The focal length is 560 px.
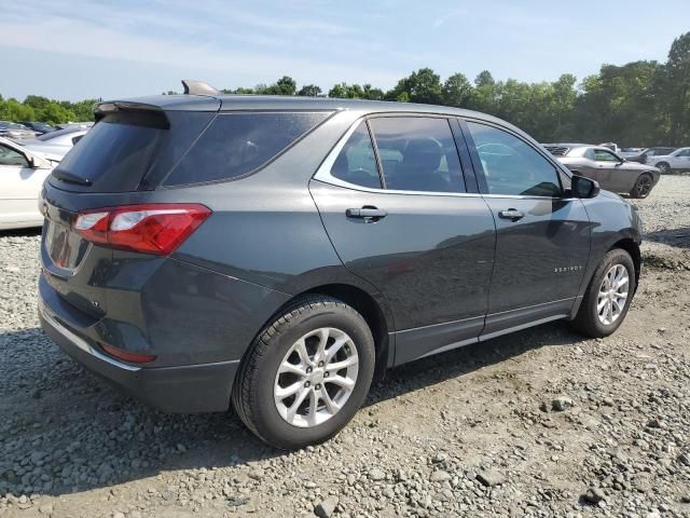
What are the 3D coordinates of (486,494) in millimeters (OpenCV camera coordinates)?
(655, 1089, 2594)

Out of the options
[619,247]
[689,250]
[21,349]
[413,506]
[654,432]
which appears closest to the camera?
[413,506]

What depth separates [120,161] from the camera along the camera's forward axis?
2.57 meters

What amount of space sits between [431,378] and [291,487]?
1.47m

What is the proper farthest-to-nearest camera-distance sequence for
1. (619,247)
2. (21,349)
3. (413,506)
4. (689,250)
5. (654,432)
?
1. (689,250)
2. (619,247)
3. (21,349)
4. (654,432)
5. (413,506)

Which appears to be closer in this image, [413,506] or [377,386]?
[413,506]

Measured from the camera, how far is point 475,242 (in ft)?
11.0

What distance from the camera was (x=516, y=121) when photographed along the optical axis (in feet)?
237

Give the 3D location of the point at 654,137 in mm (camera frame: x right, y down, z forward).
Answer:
(31803, -12444, 57562)

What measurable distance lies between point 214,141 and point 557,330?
345 centimetres

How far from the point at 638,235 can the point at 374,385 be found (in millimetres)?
2723

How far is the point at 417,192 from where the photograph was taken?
3.16 metres

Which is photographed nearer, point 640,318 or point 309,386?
point 309,386

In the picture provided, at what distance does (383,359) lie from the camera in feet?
10.3

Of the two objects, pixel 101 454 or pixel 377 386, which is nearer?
pixel 101 454

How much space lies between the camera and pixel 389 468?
9.04 feet

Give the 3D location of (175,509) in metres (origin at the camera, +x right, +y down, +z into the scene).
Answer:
(-0.73, 1.08, 2.42)

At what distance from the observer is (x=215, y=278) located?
2.42 m

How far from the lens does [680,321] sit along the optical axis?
16.7 ft

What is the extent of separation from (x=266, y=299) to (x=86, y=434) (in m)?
1.29

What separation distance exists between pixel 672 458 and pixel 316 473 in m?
1.85

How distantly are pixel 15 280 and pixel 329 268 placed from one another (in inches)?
171

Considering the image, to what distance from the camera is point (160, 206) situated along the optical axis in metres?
2.36
